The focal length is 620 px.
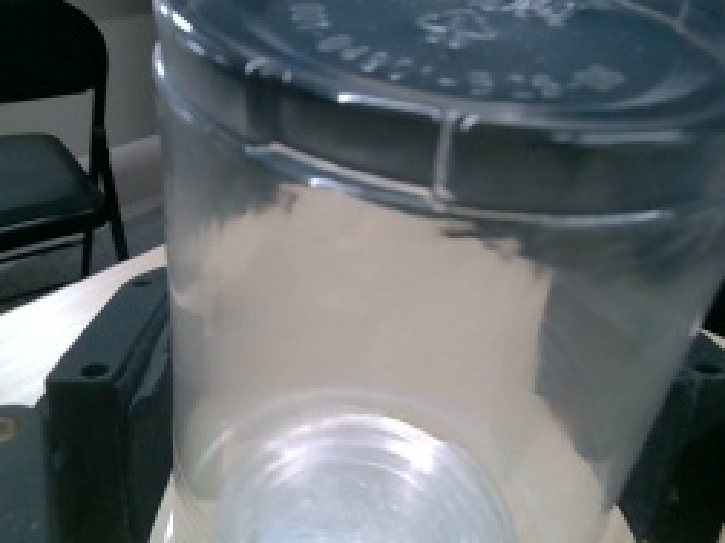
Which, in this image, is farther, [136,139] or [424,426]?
[136,139]

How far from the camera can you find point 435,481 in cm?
6.7

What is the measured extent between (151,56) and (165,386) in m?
1.661

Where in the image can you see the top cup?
[450,254]

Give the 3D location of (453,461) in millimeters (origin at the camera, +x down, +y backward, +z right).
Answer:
(20, -66, 9)

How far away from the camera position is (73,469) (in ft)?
0.227

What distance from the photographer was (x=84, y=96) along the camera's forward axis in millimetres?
1390

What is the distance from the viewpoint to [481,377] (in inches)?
2.39

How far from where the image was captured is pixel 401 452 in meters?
0.065

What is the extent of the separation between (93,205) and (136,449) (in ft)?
3.448

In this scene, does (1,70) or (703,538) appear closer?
(703,538)

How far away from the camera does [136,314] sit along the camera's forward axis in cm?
8.1

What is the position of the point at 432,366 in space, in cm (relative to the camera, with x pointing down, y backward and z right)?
(0.9, -6.0, 0.7)

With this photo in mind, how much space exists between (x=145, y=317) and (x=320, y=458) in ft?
0.103

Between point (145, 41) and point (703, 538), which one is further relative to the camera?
point (145, 41)

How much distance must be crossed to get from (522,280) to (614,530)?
1.034 ft

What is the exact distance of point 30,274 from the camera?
1.459m

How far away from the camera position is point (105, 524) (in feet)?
0.235
